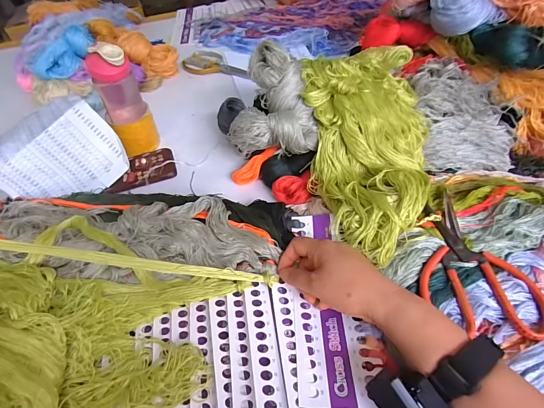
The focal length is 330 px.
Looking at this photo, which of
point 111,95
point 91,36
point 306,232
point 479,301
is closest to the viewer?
point 479,301

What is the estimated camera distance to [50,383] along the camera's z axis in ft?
0.995

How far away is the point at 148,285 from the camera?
0.389 m

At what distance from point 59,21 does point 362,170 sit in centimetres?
74.1

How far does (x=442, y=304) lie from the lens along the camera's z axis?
0.376m

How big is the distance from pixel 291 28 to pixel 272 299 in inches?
31.22

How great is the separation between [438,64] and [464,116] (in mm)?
110

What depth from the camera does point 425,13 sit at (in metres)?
0.666

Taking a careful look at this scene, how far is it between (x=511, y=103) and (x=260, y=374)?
1.880ft

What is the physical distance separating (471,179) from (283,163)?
0.916 feet

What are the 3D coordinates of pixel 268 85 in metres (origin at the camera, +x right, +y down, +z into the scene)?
(-0.007, -0.197, 0.547)

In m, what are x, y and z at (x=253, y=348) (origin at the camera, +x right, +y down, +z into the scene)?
(-0.021, 0.152, 0.345)

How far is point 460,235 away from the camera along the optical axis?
1.417ft

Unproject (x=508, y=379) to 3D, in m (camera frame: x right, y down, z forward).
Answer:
(0.183, 0.137, 0.271)

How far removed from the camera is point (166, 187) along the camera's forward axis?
55.9 centimetres

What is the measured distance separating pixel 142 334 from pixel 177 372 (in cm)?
7.2

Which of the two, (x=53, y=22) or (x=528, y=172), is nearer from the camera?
(x=528, y=172)

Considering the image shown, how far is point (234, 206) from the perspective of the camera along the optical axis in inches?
18.90

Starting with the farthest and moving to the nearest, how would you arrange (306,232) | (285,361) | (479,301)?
(306,232) > (479,301) > (285,361)

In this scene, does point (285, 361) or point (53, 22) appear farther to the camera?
point (53, 22)

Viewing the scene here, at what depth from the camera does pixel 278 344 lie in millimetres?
346

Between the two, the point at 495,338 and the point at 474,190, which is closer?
the point at 495,338

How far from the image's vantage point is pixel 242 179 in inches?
22.50
